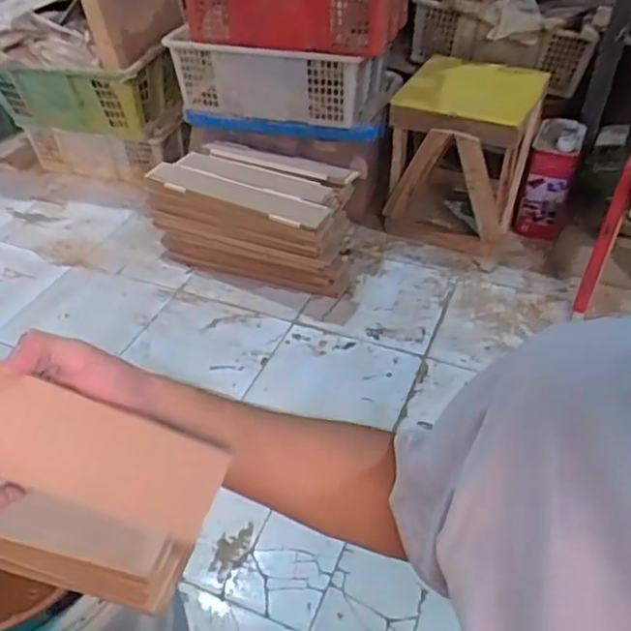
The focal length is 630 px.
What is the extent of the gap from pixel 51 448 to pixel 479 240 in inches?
50.93

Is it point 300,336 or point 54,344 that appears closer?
point 54,344

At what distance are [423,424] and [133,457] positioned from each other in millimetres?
828

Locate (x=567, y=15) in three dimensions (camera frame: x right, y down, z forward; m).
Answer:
(0.611, -0.726, 1.524)

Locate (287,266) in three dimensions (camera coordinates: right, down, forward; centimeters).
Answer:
(-6.3, -11.2, 143.6)

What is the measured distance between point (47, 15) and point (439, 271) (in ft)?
3.720

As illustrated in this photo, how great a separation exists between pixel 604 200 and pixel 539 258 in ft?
0.787

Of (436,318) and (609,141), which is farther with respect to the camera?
(609,141)

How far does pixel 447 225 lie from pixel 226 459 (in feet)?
4.337

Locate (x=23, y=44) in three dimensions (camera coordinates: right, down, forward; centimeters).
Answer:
(-72.6, -67.6, 156.5)

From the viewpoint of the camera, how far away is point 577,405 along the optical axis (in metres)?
0.253

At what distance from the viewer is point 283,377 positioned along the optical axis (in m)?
1.277

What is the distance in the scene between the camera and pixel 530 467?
25.4cm

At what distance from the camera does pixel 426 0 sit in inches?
60.70

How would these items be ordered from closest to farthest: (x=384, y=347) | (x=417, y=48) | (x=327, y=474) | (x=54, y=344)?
(x=54, y=344), (x=327, y=474), (x=384, y=347), (x=417, y=48)

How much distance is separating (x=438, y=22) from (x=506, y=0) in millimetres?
179

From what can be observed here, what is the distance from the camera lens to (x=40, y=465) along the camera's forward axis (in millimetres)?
409

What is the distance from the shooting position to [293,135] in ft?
4.929

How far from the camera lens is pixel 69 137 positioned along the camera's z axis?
1.775m

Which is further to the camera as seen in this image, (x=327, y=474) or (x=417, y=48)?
(x=417, y=48)

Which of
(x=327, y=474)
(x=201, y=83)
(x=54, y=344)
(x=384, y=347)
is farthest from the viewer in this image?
(x=201, y=83)

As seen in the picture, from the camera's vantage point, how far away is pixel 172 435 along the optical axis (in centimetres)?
43.1

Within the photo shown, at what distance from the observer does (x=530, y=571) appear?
252 mm
